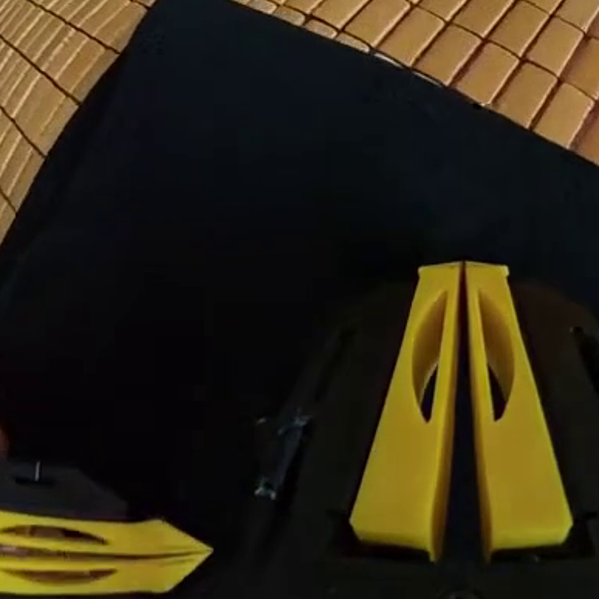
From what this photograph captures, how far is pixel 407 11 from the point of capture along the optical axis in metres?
0.203

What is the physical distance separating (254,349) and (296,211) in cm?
6.1

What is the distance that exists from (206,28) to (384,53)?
0.104 m

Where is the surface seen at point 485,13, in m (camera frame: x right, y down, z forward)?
(0.089, -0.157, 0.188)

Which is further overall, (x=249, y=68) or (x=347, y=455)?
(x=249, y=68)

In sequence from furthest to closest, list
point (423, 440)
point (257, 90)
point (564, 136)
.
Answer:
point (257, 90) > point (564, 136) > point (423, 440)

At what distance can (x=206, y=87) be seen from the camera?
8.49 inches

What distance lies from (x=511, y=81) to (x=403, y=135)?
67 mm

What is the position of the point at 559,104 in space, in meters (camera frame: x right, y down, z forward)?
(0.120, -0.097, 0.169)

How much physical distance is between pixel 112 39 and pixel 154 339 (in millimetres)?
201

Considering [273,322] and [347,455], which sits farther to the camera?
[273,322]

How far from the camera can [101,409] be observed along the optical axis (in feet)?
0.699

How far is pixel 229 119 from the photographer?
0.208 metres

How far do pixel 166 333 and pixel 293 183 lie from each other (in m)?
0.089

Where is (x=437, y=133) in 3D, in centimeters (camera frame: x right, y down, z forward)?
(5.7, -7.4, 17.5)

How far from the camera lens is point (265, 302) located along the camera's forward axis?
19.1cm

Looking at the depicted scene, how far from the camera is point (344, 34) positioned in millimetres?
208

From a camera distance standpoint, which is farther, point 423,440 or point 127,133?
point 127,133

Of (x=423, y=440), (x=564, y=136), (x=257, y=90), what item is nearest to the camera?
(x=423, y=440)

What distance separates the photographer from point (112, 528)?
19.9 cm

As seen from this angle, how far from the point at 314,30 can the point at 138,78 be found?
0.344 feet

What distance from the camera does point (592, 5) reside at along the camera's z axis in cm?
16.7

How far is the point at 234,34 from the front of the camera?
0.710 feet
